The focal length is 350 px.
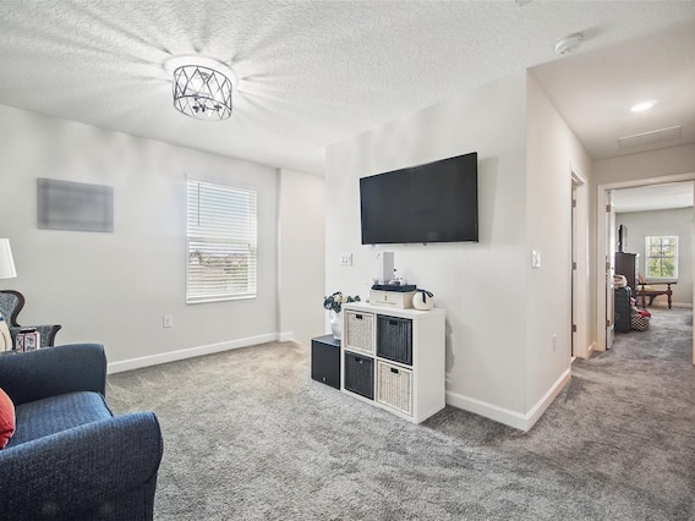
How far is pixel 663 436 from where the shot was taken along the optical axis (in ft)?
7.46

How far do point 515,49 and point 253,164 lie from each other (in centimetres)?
329

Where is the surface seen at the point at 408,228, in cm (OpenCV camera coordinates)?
(50, -27, 293)

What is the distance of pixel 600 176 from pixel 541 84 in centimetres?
250

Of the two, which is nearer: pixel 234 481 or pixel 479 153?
pixel 234 481

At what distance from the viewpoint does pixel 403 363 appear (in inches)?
98.6

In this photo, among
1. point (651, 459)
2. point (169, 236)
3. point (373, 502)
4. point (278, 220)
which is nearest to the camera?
point (373, 502)

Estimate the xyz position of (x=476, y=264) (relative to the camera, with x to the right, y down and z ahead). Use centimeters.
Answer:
(94, 3, 260)

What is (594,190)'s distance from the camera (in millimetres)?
4399

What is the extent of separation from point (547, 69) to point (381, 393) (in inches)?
99.6

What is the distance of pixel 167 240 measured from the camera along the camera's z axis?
3817 mm

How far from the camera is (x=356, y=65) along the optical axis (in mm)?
2314

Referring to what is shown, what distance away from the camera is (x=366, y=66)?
233 cm

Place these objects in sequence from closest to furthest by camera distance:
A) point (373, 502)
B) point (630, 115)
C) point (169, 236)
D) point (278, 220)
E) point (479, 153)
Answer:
point (373, 502) → point (479, 153) → point (630, 115) → point (169, 236) → point (278, 220)

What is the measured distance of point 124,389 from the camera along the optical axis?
297 centimetres

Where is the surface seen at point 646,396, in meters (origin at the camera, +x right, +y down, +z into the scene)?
(2.43, 1.11, 2.91)

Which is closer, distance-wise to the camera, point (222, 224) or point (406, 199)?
point (406, 199)

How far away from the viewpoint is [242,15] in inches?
72.0

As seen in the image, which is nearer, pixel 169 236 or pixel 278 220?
pixel 169 236

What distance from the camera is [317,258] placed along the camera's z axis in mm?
5218

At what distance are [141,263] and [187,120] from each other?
155 centimetres

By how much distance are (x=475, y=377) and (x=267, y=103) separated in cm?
269

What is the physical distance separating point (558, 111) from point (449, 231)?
58.3 inches
